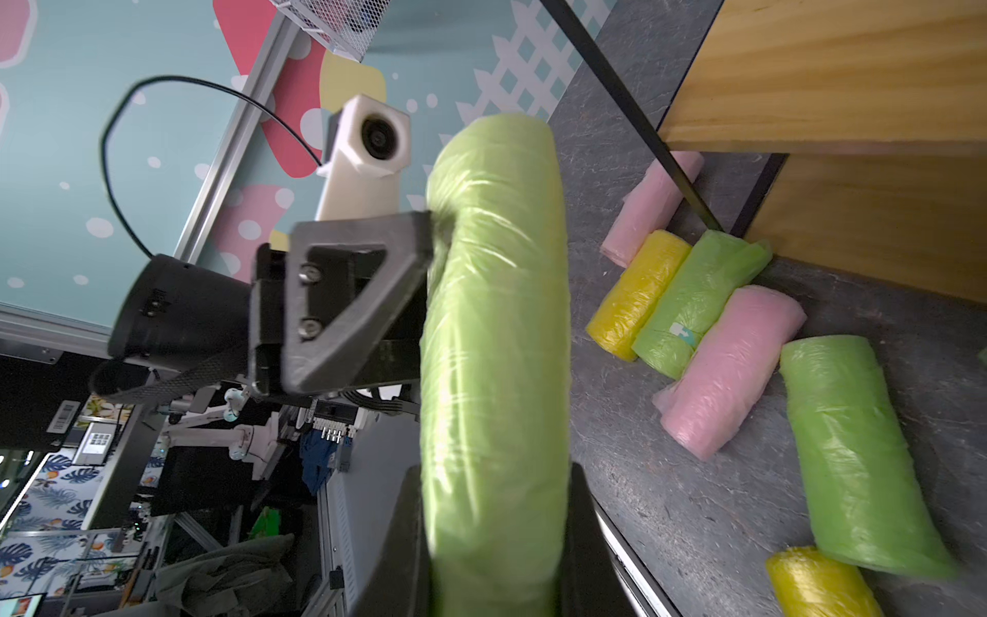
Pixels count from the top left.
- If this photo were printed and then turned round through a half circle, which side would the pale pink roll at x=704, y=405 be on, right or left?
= left
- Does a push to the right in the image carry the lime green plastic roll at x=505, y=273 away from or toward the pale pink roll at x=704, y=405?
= toward
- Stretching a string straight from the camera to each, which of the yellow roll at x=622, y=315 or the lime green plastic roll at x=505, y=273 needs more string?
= the yellow roll
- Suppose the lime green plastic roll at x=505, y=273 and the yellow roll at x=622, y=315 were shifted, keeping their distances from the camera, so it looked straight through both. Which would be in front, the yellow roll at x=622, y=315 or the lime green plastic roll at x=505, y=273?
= the lime green plastic roll
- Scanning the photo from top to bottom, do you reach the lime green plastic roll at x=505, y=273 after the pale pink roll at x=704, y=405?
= no
